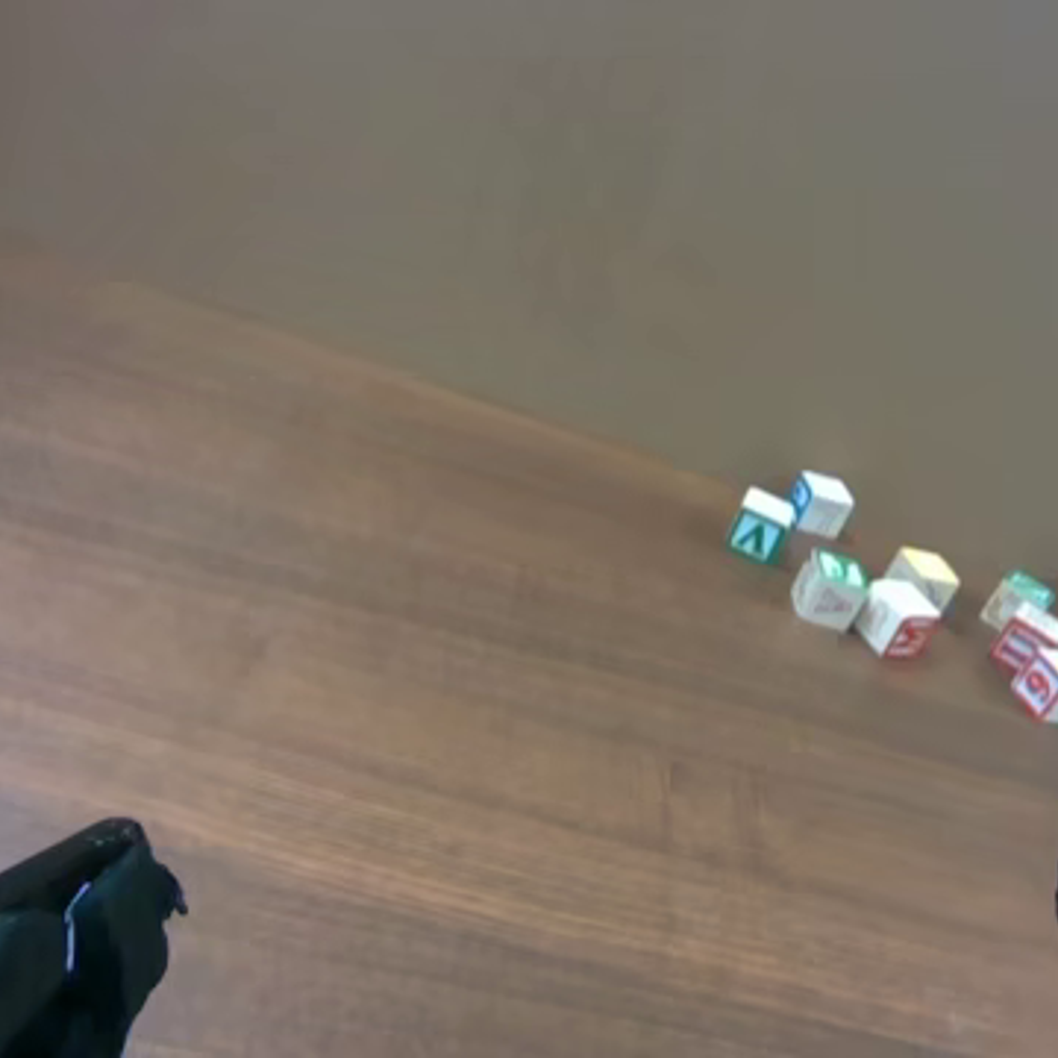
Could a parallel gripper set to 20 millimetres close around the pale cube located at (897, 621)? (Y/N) N
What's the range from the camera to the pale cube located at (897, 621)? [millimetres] 514
